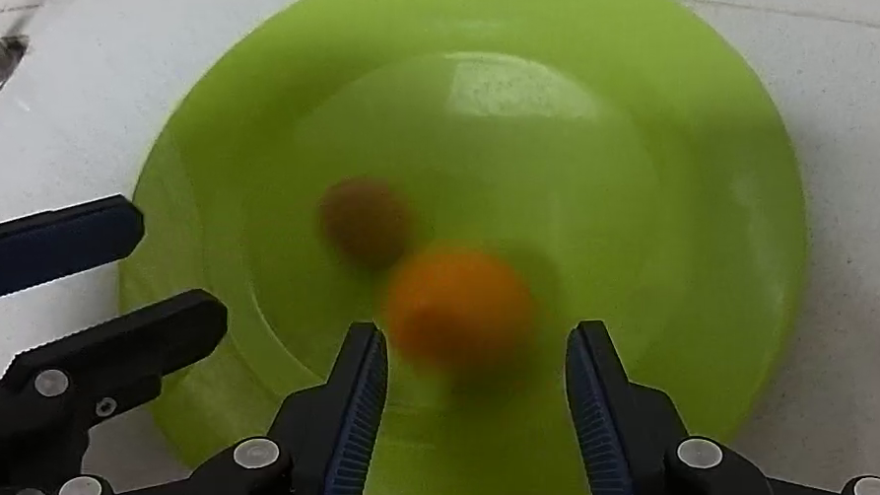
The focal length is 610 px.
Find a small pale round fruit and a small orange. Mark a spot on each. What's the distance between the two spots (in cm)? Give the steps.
Small pale round fruit: pixel (366, 220), depth ~ 17.7 cm
Small orange: pixel (458, 309), depth ~ 14.7 cm
Gap in the image plane ~ 3.4 cm
Depth gap = 17.7 - 14.7 = 3.0 cm
Straight-line distance = sqrt(gap in the image plane**2 + depth gap**2) = sqrt(3.4**2 + 3.0**2) = 4.5 cm
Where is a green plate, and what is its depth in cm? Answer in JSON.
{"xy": [557, 117], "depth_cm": 20.4}
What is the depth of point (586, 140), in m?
0.20
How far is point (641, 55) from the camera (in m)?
0.20
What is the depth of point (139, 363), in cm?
10.9
